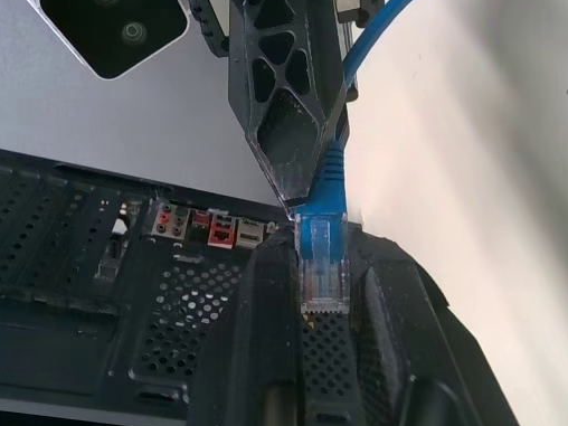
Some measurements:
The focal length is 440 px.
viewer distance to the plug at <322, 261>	90 mm.
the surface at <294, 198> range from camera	97 mm.
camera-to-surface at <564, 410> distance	154 mm.
